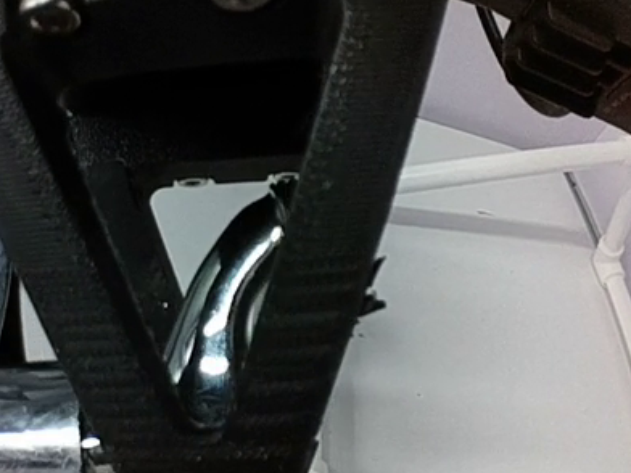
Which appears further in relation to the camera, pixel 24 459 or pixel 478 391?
pixel 478 391

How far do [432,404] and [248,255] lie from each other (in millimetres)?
412

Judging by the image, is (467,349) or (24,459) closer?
(24,459)

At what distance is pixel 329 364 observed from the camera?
59 mm

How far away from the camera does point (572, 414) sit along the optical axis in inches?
19.43

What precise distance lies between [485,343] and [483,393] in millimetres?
55

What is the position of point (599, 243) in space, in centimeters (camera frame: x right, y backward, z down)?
(36.1, -64.3, 0.7)

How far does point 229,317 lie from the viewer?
73mm

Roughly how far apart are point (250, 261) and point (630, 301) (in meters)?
0.668

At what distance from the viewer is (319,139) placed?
0.178 feet

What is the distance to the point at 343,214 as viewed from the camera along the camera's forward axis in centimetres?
5.6

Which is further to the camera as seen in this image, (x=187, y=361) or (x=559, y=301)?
(x=559, y=301)

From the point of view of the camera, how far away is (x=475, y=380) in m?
0.480

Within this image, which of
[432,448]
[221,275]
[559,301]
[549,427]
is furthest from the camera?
[559,301]

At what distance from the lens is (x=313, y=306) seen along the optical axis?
0.190 feet

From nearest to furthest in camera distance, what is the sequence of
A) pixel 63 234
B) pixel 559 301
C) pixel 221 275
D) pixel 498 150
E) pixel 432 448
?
pixel 63 234, pixel 221 275, pixel 432 448, pixel 559 301, pixel 498 150

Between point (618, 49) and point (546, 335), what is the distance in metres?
0.516

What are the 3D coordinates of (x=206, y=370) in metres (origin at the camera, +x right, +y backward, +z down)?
(-0.014, -0.069, 0.017)

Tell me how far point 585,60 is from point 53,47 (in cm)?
8.9

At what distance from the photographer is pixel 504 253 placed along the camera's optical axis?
0.607 m

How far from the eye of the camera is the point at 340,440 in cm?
40.0

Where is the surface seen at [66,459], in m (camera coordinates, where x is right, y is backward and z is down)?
(-0.031, -0.062, 0.029)

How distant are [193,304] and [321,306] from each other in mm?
24
